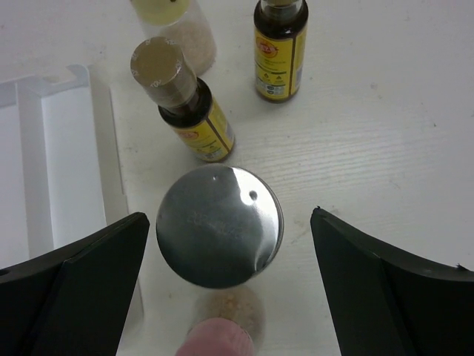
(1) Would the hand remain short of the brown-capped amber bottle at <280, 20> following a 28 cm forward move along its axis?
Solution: no
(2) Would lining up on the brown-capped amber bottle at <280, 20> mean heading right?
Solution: yes
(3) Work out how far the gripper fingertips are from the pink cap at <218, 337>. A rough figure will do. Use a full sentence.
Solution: The pink cap at <218, 337> lies roughly 8 cm from the fingertips.
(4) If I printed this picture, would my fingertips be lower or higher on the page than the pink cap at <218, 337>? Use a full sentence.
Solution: In the picture, the fingertips appear higher than the pink cap at <218, 337>.
